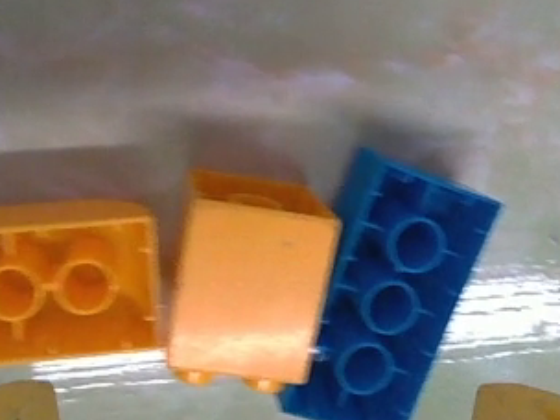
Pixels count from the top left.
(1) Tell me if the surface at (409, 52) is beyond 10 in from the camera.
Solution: No.
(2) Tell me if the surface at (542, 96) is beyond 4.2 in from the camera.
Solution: Yes.
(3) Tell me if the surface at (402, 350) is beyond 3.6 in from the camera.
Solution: Yes.
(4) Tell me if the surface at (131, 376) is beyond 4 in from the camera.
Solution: Yes.
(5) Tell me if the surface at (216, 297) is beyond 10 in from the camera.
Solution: No.
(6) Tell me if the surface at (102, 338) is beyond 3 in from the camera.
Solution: Yes.
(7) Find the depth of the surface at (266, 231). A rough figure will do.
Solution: Around 6 in.
